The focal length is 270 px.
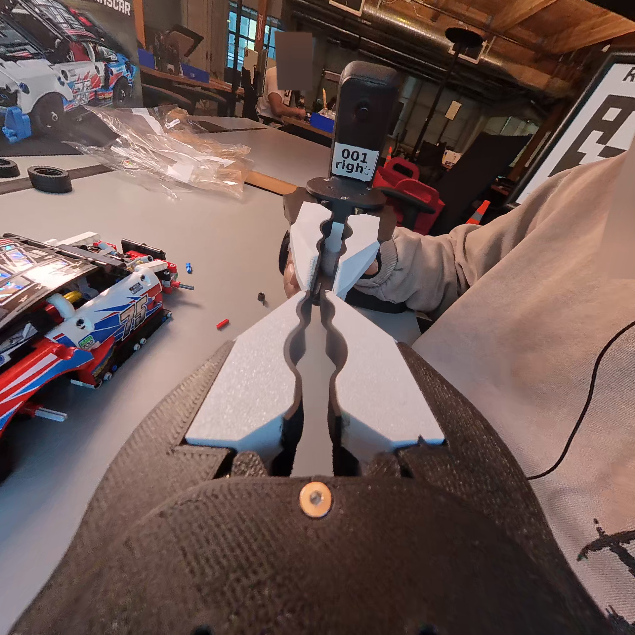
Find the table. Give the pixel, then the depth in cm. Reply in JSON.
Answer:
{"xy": [220, 233], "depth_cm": 43.1}

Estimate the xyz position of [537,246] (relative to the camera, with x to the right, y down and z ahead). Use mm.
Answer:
(216, -70, 262)

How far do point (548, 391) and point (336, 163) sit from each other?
251mm

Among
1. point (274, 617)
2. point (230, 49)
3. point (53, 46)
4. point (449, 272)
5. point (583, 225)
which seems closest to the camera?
point (274, 617)

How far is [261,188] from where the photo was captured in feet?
2.24

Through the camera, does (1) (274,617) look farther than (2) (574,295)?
No

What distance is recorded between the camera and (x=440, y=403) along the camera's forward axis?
7.4 cm

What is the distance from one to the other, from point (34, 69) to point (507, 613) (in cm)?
73.0

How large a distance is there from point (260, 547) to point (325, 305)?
9.2 cm

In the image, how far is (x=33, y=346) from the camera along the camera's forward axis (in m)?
0.15

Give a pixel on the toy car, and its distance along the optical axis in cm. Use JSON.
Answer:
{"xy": [79, 319], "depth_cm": 17.9}

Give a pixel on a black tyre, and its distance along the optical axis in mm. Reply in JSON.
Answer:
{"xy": [50, 178], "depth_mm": 369}

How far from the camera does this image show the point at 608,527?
0.14 meters

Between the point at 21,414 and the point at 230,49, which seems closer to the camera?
the point at 21,414

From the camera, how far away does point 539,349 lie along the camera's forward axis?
0.21 metres

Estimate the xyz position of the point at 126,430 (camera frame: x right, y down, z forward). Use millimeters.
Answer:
(-128, 75, 178)

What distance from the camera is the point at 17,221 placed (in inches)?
12.26

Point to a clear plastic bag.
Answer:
[165,154]

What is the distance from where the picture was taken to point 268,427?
67 mm

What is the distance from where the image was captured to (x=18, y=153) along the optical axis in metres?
0.43

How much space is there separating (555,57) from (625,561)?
7.25m
